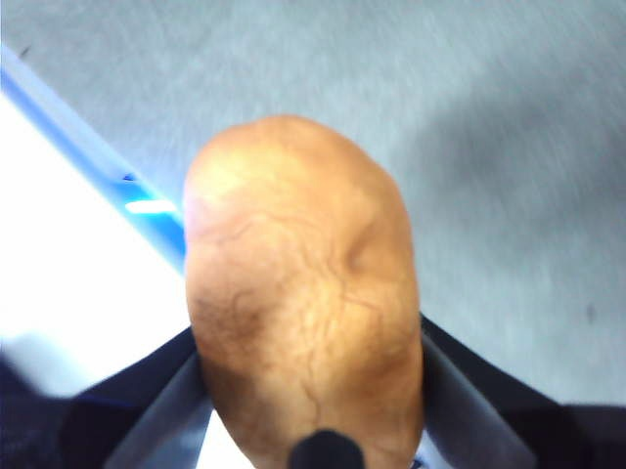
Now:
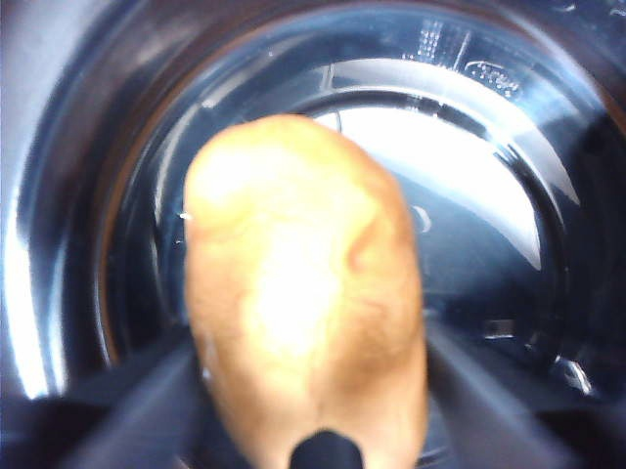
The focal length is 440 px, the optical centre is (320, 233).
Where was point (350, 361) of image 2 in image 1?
moved
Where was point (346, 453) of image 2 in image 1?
moved
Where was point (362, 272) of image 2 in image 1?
moved
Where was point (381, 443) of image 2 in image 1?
moved
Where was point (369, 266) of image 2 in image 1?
moved
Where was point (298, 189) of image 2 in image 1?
moved
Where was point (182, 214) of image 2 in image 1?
out of view
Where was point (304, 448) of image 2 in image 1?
moved
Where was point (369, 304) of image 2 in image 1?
moved
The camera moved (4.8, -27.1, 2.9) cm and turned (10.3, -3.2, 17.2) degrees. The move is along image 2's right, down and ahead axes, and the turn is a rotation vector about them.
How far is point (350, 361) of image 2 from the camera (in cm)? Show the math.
In image 1: it moved, so can't triangulate
Depth by eye ≈ 8.7 cm
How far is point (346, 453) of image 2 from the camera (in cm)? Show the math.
In image 1: it moved, so can't triangulate
Depth by eye ≈ 8.6 cm
